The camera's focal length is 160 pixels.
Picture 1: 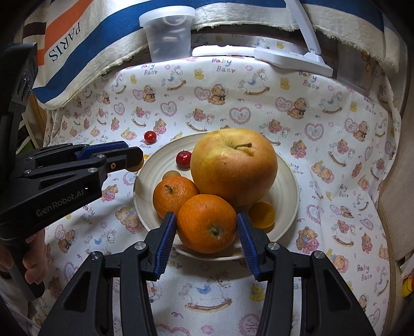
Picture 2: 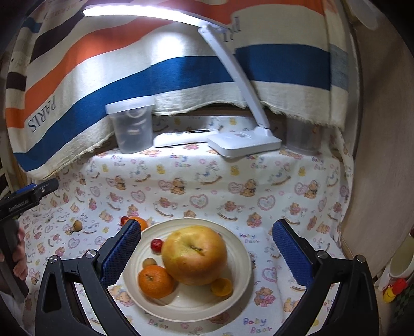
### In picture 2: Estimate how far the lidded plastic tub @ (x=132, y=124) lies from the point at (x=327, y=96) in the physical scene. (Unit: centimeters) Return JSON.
{"estimate_cm": 33.1}

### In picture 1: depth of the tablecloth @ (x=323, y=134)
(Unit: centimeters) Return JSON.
{"estimate_cm": 21.0}

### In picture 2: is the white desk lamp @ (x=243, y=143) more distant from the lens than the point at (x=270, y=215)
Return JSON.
{"estimate": false}

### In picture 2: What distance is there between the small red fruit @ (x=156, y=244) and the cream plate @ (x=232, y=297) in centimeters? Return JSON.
{"estimate_cm": 14.9}

